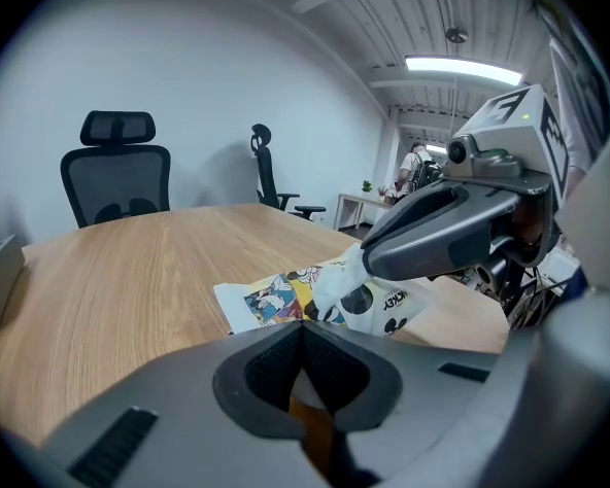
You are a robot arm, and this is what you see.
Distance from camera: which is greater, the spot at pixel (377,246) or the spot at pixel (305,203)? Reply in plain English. The spot at pixel (305,203) is deeper.
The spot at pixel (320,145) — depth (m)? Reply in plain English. Looks like 1.84 meters.
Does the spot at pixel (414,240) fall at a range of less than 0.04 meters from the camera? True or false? false
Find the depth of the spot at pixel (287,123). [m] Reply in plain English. Estimated at 1.38 meters.
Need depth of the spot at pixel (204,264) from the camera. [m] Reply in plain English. I'd estimate 0.19 meters.
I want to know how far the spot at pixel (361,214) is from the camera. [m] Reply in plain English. That's 3.53 meters.
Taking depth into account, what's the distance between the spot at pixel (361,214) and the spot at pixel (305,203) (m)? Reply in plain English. I get 1.99 meters.
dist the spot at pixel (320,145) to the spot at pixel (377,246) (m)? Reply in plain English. Looks like 2.18 meters.
